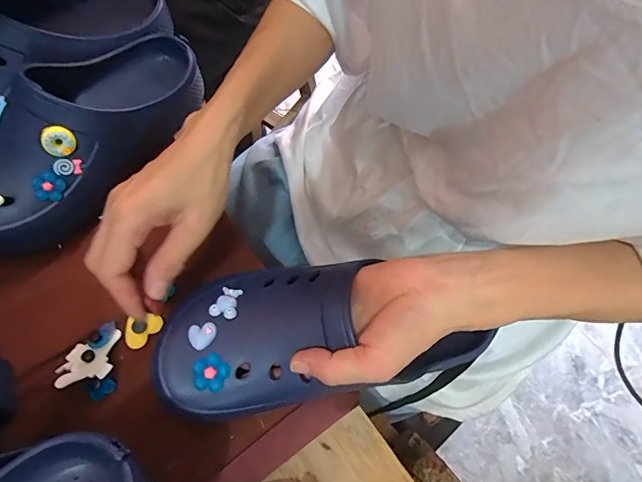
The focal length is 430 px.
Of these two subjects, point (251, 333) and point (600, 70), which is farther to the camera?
point (251, 333)

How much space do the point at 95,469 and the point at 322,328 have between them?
0.15 metres

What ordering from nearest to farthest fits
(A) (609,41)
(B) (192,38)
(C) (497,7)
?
(A) (609,41), (C) (497,7), (B) (192,38)

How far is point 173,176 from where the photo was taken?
0.27 m

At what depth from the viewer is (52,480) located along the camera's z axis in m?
0.21

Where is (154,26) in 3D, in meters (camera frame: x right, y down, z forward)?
(-0.171, -0.221, 0.432)

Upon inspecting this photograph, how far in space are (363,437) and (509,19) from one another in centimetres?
29.2

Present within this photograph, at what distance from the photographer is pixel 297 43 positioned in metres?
0.37

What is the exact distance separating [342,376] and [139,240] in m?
0.15

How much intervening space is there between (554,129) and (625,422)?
1.07 m

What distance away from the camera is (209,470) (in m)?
0.32

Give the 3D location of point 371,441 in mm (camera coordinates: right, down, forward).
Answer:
(39, 155, 338)

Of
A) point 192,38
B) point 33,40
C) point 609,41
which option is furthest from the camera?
point 192,38

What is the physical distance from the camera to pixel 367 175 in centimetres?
43.8

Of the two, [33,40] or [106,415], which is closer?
[106,415]

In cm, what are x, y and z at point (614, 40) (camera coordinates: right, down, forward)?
(11.3, -7.8, 17.6)

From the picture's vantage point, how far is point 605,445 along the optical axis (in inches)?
39.20

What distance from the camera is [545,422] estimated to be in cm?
100.6

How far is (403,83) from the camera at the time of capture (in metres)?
0.30

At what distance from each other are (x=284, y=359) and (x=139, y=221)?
130mm

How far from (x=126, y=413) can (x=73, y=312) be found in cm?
10.0

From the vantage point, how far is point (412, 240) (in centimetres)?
41.0

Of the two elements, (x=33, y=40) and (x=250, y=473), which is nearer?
(x=250, y=473)
